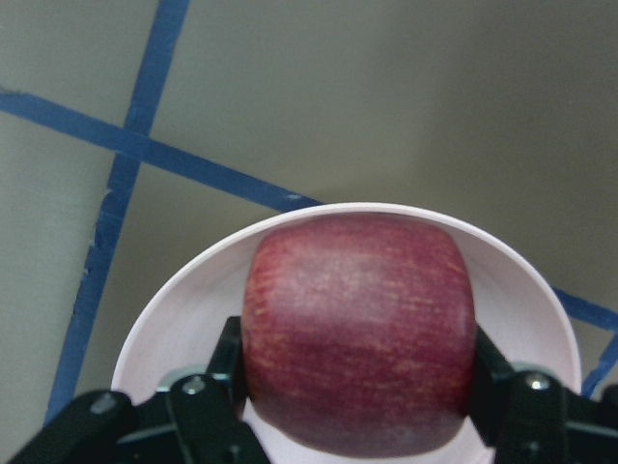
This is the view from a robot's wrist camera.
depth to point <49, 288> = 18.8 centimeters.
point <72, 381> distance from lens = 20.3 centimeters.
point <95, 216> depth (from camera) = 18.0 centimeters.
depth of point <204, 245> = 18.6 centimeters.
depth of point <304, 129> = 17.5 centimeters.
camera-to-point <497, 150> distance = 18.2 centimeters.
